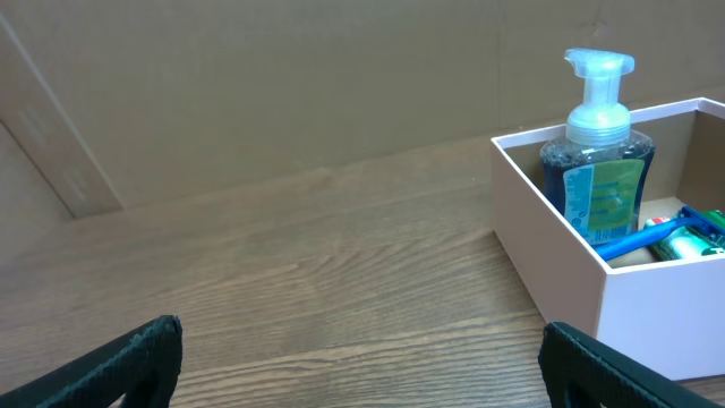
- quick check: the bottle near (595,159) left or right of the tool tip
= right
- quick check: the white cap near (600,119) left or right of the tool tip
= right
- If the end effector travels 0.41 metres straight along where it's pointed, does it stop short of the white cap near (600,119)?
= no
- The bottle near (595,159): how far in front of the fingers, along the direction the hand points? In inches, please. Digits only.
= 7.6
